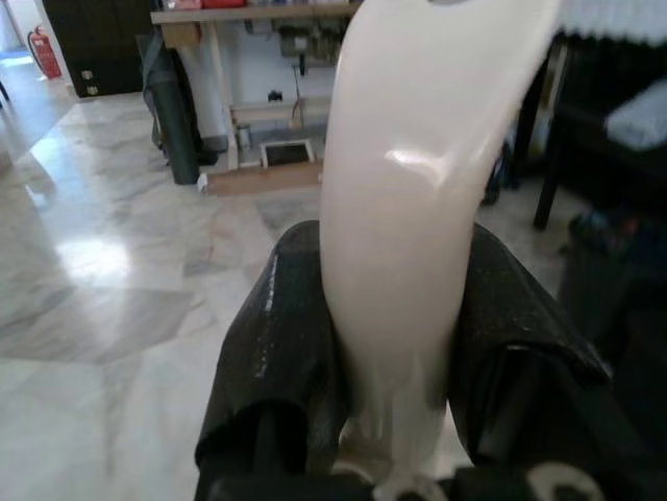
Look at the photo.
### From the spot at (x=51, y=437), how far is the spot at (x=409, y=425) in inches?
The real-world distance between the spot at (x=51, y=437) and the spot at (x=409, y=425) is approximately 42.4 inches.

### What distance separates the spot at (x=332, y=300) from the spot at (x=94, y=460) in inches?
From the spot at (x=332, y=300) to the spot at (x=94, y=460) it is 39.7 inches.

### Looking at this photo, is the spot at (x=60, y=387) farther from the camera than the spot at (x=94, y=460)?
yes

### Does the spot at (x=332, y=300) appear deeper in the image than the spot at (x=136, y=389)?
no

### What's the distance from my viewpoint to the spot at (x=51, y=437) in inches?
The distance between the lens and the spot at (x=51, y=437) is 34.7 inches.

### How far does the camera sit from the spot at (x=27, y=413) in inches?
The range from the camera to the spot at (x=27, y=413) is 36.6 inches.

### How far from the camera would you say the spot at (x=409, y=425) is in inches?
The range from the camera to the spot at (x=409, y=425) is 2.8 inches.

### Distance between the spot at (x=136, y=389) and the spot at (x=27, y=413) please
Answer in inches.
As the crow flies, the spot at (x=136, y=389) to the spot at (x=27, y=413) is 8.9 inches.

